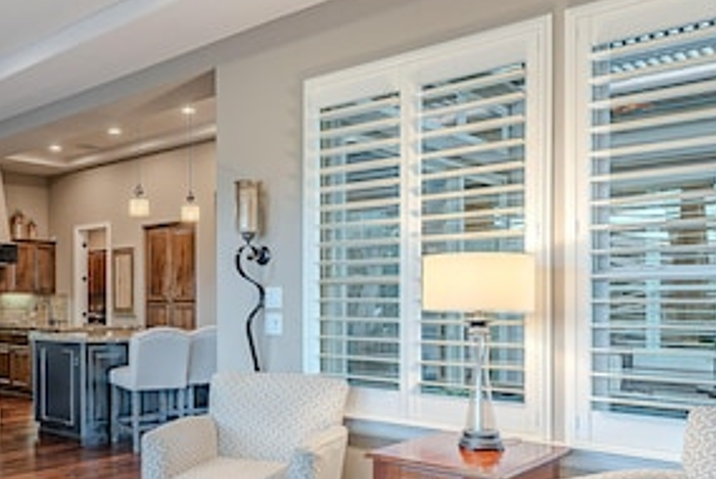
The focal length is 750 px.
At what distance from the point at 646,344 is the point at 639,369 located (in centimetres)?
11

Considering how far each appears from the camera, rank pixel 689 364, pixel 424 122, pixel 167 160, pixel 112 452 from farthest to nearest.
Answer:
pixel 167 160, pixel 112 452, pixel 424 122, pixel 689 364

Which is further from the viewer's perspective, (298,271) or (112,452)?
(112,452)

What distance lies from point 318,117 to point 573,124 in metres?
1.36

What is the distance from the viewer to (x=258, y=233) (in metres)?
4.38

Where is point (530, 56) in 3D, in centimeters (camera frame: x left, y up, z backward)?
(-71, 79, -360)

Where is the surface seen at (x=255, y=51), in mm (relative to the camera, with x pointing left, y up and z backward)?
(637, 1113, -4548)

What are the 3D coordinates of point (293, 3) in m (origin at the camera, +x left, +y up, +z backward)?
(0.38, 1.27, -4.22)

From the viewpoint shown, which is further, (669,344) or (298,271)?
(298,271)

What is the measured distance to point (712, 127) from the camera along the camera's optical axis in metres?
3.17

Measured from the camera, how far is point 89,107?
18.3 feet

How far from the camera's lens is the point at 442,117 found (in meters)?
3.87

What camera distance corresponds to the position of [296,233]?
4.27 metres

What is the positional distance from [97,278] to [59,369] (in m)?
3.77

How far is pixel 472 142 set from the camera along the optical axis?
12.4ft

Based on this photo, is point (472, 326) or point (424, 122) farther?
point (424, 122)

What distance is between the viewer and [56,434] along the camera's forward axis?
6.28 m

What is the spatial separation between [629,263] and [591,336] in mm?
330

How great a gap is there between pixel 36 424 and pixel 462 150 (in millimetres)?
4933

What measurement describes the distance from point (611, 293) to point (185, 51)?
9.84ft

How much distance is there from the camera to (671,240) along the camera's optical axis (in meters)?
3.22

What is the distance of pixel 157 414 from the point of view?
20.9 feet

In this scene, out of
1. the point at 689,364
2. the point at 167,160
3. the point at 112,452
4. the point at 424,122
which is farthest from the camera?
the point at 167,160
